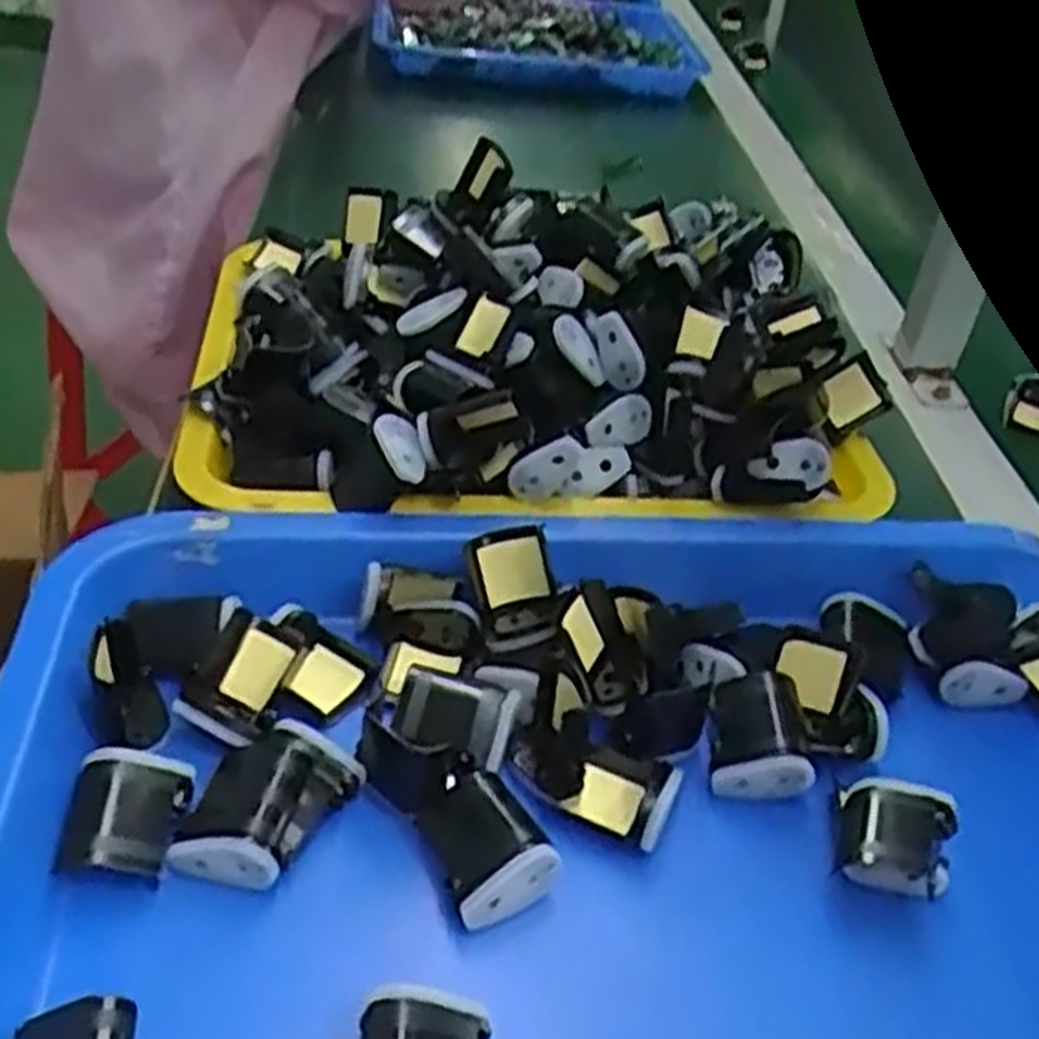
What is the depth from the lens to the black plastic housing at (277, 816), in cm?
35.0
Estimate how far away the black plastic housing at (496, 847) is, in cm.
34.9
